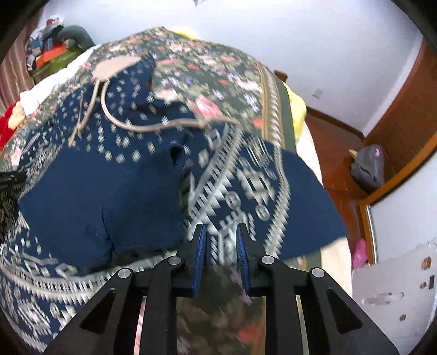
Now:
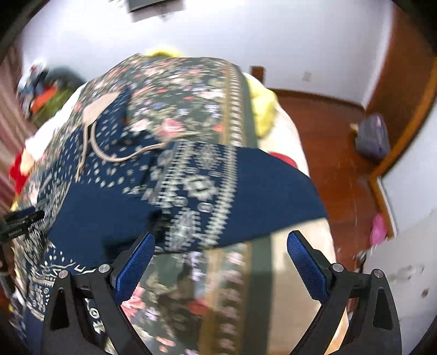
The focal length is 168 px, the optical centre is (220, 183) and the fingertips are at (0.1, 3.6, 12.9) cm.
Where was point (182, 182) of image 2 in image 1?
[236, 174]
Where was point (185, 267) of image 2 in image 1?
[234, 286]
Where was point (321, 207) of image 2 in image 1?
[344, 227]
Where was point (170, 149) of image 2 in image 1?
[218, 130]
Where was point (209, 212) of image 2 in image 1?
[268, 219]
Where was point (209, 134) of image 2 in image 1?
[248, 126]
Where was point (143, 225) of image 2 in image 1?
[177, 224]
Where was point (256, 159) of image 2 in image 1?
[298, 166]
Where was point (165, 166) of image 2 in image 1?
[216, 150]
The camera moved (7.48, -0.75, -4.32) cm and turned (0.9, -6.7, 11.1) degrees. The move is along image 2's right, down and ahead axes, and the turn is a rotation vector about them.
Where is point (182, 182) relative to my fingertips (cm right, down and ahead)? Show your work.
In image 1: (236, 174)
Lens distortion: small
Corrected for the turn = (236, 174) rotated by (-0.9, 6.7, -11.1) degrees = (254, 172)
Shift in x = 254 - 182 = 72 px
Pixels from centre = 254 - 220 = 34 px
Depth = (focal length * move right - pixels from centre * move ahead) / shift = (168 * 7.48 - 34 * (-4.32)) / 72 = (1256.64 - (-146.88)) / 72 = 1403.52 / 72 = 19.5 cm
Right of the camera = (x - centre x) * depth / focal length = (182 - 220) * 19.5 / 168 = -4.4 cm
Down from the camera = (y - centre y) * depth / focal length = (182 - 183) * 19.5 / 168 = -0.1 cm
Offset = (right, down, depth) - fingertips = (-4.4, -0.1, 19.5) - (0.1, 3.6, 12.9) = (-4.5, -3.7, 6.6) cm
If I closed now, would that point be between the fingertips? no
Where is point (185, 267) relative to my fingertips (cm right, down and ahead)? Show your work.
In image 1: (234, 286)
Lens distortion: too large to triangulate
Depth ≈ 15.4 cm
Right of the camera ≈ -3.6 cm
Down from the camera ≈ 8.5 cm
Offset = (right, down, depth) - fingertips = (-3.6, 8.5, 15.4) - (0.1, 3.6, 12.9) = (-3.7, 4.9, 2.5) cm
If I closed now, would that point be between the fingertips? no
